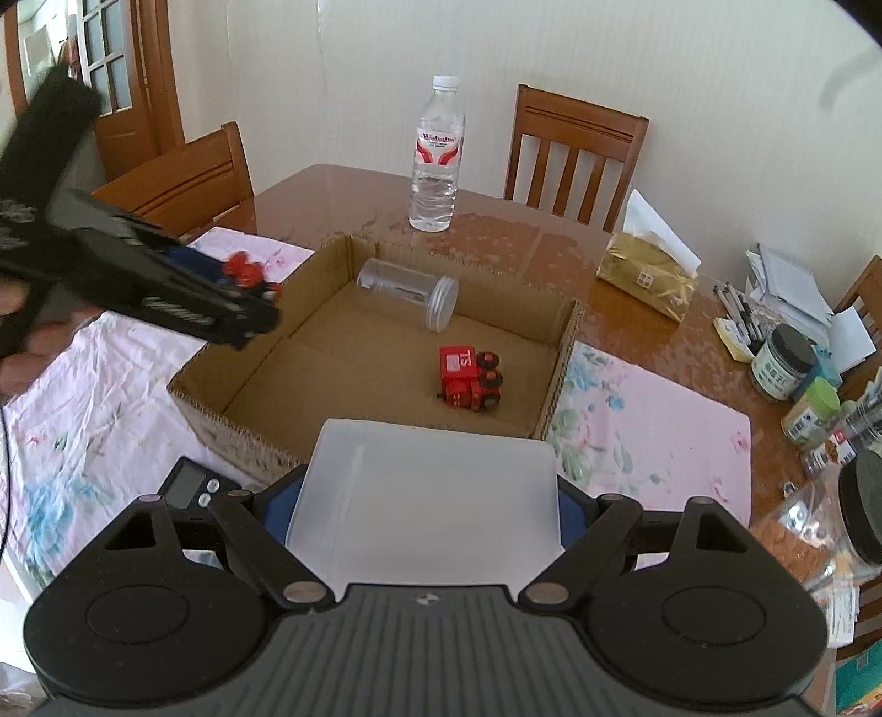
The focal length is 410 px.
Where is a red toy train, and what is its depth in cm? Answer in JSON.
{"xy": [469, 376], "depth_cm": 31.9}
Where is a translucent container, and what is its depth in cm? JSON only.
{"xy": [414, 287], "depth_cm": 37.3}
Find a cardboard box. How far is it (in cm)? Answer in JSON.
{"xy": [347, 352], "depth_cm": 37.1}
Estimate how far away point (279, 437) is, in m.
0.306
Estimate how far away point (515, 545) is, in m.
0.104
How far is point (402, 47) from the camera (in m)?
0.984
